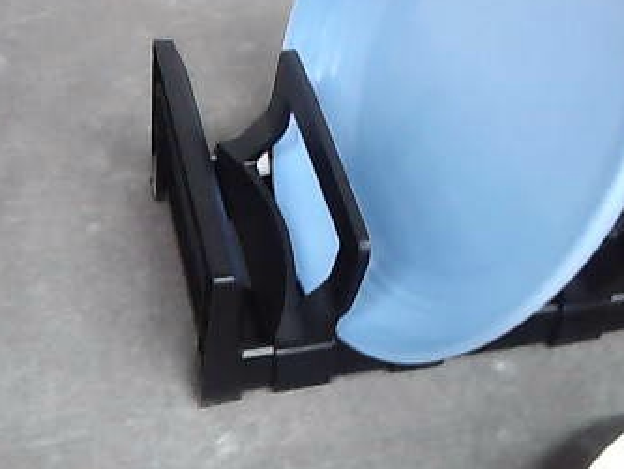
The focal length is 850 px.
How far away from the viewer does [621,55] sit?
25.0cm

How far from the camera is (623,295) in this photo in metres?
0.361

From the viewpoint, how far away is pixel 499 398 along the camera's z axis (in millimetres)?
351

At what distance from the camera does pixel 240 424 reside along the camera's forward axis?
0.324 metres

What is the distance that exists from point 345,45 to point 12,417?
0.677 ft

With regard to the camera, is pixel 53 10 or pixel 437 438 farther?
pixel 53 10

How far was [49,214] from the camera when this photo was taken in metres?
0.376

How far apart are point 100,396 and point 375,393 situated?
0.359 feet

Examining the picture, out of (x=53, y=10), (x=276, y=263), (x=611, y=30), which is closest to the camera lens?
(x=611, y=30)

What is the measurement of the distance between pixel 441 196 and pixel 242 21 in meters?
0.206

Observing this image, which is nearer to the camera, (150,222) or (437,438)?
(437,438)

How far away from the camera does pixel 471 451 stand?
332 mm

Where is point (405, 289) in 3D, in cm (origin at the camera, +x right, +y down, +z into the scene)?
(3.6, 2.1, 32.9)

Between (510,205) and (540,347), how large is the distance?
4.10 inches

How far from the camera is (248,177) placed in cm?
36.7

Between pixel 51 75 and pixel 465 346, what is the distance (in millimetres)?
267

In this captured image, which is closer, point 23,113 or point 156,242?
point 156,242

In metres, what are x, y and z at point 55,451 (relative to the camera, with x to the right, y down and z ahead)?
(-0.094, 0.079, 0.306)

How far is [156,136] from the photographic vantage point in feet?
1.234

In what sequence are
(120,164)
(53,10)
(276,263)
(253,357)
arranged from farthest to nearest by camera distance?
(53,10) → (120,164) → (276,263) → (253,357)

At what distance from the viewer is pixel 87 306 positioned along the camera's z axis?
0.349 meters

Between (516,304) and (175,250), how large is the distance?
6.69 inches

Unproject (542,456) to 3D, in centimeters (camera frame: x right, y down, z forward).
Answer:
(9.2, 8.9, 33.6)
